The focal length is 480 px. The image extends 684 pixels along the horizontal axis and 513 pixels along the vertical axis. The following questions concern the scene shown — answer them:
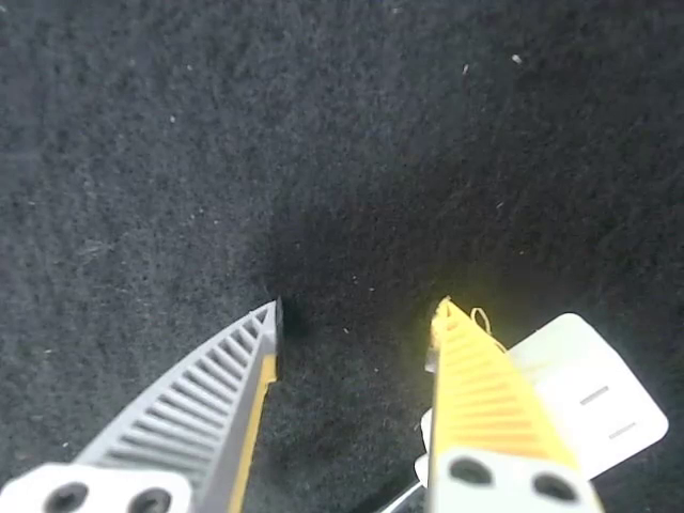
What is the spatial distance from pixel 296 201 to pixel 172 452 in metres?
0.064

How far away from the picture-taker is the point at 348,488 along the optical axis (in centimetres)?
14.8

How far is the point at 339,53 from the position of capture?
110mm

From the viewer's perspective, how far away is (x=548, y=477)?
0.072 meters

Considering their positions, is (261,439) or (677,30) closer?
(677,30)

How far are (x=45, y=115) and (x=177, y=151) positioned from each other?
0.104ft

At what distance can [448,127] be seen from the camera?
11.5 centimetres

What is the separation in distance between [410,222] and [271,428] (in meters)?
0.072

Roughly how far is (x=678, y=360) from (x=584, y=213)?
5.2cm

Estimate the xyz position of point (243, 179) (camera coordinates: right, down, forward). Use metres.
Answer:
(-0.021, -0.017, 0.120)

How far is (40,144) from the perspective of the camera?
0.386 feet

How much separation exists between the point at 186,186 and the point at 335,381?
2.61 inches

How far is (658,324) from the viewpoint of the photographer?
0.426ft

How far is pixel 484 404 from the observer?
88 mm

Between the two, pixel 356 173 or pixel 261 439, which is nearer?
pixel 356 173

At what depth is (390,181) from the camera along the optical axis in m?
0.119

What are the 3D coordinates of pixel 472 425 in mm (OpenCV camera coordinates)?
(25, 30, 84)

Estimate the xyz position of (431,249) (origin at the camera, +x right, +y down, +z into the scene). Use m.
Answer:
(0.026, 0.000, 0.125)

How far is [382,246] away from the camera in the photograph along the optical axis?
0.408 feet

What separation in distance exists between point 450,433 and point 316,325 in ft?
0.182
